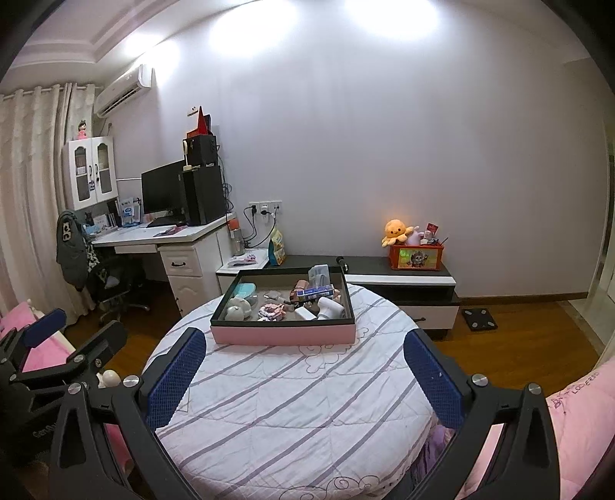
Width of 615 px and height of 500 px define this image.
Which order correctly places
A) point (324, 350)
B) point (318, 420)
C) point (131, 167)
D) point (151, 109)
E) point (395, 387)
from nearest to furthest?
point (318, 420) < point (395, 387) < point (324, 350) < point (151, 109) < point (131, 167)

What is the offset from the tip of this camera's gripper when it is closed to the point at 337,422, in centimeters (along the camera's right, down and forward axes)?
(4.8, 18.8, 15.1)

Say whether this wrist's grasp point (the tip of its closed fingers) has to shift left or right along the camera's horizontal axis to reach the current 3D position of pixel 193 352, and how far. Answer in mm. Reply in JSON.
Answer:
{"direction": "left", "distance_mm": 51}

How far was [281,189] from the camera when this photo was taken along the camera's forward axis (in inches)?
61.78

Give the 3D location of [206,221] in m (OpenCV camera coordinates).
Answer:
(-0.626, -0.274, 1.427)

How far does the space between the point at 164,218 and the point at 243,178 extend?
0.775m

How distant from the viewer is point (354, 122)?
1.294 m

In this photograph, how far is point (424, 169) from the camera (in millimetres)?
1312

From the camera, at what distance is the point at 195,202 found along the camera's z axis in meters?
1.362

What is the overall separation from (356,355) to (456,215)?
1.453m

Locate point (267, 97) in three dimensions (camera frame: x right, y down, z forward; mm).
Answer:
(-243, -1136, 1325)

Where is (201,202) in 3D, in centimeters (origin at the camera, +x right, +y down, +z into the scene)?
(-64.5, -38.6, 137.6)

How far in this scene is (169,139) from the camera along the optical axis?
1566 mm

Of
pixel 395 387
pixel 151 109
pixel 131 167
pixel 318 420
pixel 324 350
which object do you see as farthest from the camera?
pixel 131 167

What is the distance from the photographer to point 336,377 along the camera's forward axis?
361 millimetres

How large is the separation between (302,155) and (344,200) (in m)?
0.404

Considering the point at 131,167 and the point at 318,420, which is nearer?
the point at 318,420

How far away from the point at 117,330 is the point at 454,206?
174.6 centimetres

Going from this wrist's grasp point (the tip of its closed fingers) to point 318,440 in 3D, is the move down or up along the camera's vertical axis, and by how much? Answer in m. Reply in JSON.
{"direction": "down", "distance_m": 0.200}

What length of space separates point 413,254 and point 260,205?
1.076m

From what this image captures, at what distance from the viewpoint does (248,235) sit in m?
1.743

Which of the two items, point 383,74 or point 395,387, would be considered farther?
point 383,74

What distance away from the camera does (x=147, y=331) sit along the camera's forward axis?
60.83 inches

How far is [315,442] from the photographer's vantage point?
0.250m

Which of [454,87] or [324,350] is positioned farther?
[454,87]

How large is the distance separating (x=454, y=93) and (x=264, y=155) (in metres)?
1.424

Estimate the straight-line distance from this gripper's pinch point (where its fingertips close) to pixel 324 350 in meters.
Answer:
0.324
